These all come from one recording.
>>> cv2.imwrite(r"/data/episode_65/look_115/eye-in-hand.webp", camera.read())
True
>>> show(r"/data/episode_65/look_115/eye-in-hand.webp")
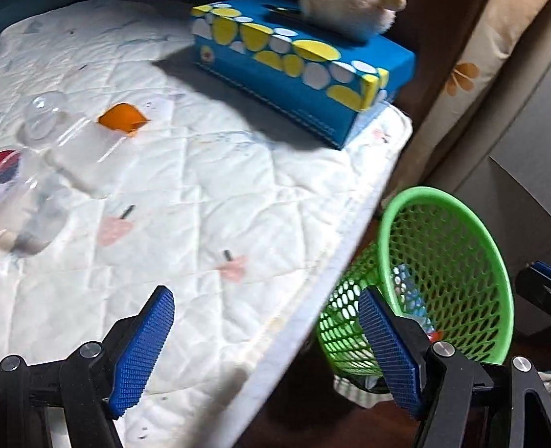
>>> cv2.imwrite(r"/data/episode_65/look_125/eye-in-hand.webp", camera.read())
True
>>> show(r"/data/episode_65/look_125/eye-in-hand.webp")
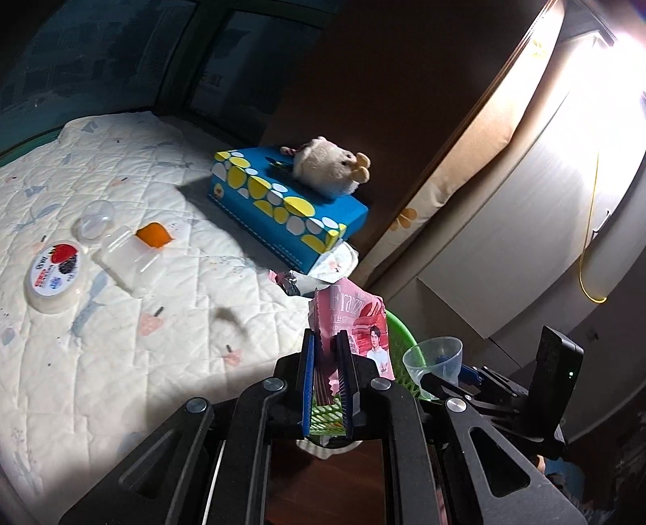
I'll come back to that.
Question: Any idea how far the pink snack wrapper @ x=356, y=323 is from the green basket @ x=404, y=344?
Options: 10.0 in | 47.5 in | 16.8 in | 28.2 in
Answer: 16.8 in

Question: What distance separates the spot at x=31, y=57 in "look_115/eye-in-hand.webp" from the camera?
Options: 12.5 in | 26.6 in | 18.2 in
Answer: 12.5 in

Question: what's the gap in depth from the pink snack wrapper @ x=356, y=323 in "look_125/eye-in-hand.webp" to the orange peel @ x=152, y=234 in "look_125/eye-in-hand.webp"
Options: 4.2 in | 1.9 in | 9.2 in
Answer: 4.2 in

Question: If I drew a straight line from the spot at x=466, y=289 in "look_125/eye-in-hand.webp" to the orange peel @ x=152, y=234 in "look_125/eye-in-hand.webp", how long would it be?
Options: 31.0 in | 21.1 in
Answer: 31.0 in

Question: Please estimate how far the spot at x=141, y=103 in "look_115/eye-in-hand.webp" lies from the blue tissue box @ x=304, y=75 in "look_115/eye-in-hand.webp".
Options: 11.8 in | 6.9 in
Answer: 6.9 in

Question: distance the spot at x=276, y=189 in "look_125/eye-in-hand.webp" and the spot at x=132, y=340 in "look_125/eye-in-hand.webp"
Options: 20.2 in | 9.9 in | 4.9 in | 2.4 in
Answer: 9.9 in

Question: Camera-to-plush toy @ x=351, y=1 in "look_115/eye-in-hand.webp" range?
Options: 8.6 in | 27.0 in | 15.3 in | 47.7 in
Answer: 8.6 in

